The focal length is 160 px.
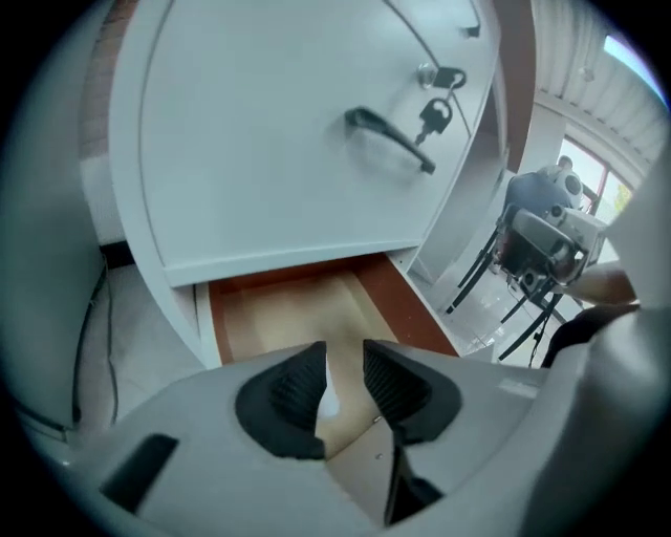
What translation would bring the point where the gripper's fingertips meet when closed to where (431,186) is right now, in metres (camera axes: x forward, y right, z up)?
(0.045, 0.098, 0.146)

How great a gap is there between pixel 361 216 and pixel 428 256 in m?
0.71

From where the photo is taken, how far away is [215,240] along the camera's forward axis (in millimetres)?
68

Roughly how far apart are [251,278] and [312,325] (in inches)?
4.98

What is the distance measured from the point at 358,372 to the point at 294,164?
28.0 centimetres

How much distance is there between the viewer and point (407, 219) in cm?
16.8

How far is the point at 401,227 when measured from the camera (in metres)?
0.17

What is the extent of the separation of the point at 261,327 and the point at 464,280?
107.0cm

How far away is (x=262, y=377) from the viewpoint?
6.0cm

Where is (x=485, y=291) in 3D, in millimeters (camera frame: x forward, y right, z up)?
(892, 1054, -175)

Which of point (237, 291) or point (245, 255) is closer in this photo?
point (245, 255)

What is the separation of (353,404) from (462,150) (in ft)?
1.29

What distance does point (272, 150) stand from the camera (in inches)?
2.34

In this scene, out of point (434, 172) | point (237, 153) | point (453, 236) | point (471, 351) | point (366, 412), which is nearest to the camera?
point (237, 153)

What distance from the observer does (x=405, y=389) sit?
6.6 cm

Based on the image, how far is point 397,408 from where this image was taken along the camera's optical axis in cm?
6.9

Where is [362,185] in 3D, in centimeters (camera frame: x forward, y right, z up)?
(10.3, 1.6, 5.7)

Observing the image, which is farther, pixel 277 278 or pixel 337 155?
pixel 277 278

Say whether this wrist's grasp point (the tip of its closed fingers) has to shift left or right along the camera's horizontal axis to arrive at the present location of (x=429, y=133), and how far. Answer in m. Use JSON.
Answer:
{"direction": "right", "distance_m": 0.071}

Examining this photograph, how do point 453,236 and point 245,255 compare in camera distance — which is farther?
point 453,236

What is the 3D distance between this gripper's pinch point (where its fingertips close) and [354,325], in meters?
0.18

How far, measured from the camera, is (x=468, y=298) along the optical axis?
0.74 m

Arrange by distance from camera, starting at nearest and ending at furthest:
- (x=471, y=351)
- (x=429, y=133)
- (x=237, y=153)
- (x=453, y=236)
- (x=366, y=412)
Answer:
(x=237, y=153), (x=429, y=133), (x=366, y=412), (x=471, y=351), (x=453, y=236)

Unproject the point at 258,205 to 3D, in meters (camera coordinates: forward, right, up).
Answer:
(0.072, -0.041, 0.031)

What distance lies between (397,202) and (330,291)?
0.21 meters

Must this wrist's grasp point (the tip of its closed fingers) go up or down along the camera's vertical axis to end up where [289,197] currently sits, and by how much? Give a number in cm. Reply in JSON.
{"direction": "up", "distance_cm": 9.1}

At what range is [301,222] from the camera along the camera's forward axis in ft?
0.31
